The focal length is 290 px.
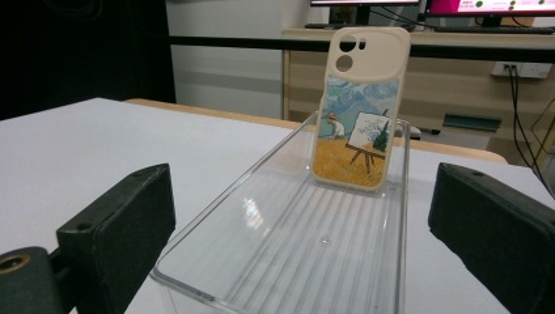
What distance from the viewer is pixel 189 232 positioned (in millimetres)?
149

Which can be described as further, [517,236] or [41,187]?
[41,187]

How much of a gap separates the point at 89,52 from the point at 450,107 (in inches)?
68.83

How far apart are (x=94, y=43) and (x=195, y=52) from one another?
527 millimetres

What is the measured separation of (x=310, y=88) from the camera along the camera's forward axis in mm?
1533

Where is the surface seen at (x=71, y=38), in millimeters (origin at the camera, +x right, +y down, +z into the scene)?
(-968, -555, 1328)

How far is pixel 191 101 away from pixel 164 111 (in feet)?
4.56

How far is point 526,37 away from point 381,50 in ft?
3.99

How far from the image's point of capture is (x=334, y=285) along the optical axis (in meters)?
0.19

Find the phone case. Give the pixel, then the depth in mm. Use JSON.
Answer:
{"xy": [360, 111], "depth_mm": 293}

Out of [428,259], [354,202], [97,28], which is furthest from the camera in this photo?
[97,28]

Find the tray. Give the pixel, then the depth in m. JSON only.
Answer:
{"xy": [314, 249], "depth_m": 0.222}

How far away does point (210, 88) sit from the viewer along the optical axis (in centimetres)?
177.9

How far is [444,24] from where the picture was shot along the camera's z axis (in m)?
1.62

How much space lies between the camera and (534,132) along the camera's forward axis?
3.905 feet

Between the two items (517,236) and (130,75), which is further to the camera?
(130,75)

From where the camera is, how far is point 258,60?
1.57 m

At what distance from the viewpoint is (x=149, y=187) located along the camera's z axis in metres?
0.08

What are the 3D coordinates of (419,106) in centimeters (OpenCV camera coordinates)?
(67.5, -23.6, 134.0)
